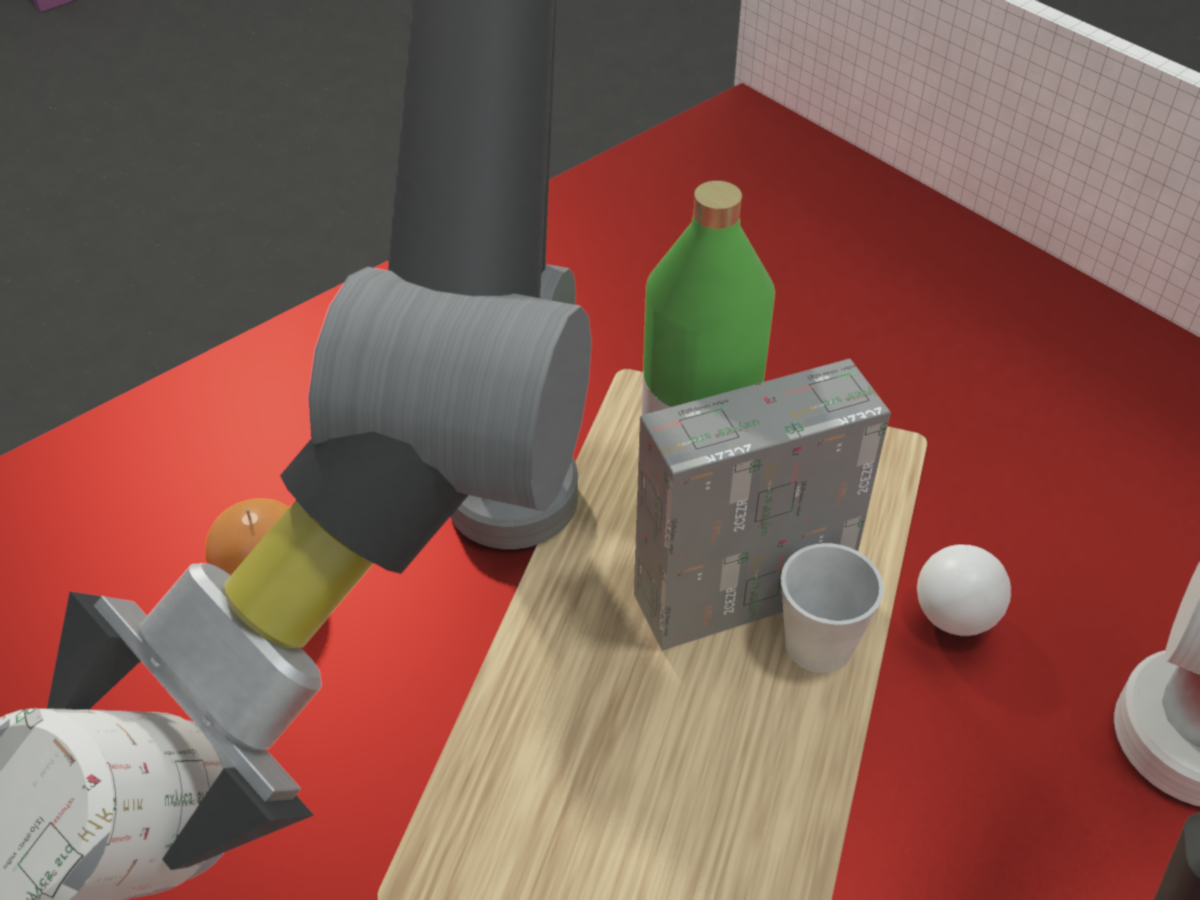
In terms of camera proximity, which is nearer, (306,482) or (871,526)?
(306,482)

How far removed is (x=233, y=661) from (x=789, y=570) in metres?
0.511

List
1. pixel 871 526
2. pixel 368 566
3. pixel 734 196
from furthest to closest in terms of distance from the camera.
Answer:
pixel 871 526
pixel 734 196
pixel 368 566

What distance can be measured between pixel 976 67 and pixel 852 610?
0.595m

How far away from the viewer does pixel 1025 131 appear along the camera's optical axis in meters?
1.250

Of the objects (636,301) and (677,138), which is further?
(677,138)

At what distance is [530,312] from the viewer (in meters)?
0.490

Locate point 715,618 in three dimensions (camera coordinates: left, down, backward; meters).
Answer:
(-0.085, 0.124, -0.964)

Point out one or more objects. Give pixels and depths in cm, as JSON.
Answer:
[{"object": "box", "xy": [749, 495], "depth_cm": 87.3}, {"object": "ball", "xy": [964, 590], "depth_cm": 93.7}]

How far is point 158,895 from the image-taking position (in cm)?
84.1

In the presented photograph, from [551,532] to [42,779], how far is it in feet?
1.915

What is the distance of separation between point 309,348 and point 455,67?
701mm

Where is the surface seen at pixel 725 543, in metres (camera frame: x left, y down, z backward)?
(-0.087, 0.065, -0.902)

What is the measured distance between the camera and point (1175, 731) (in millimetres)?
885

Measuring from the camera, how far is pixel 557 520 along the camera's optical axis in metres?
1.030

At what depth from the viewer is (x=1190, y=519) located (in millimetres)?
1061

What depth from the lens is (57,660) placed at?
53.1cm

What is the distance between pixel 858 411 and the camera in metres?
0.865
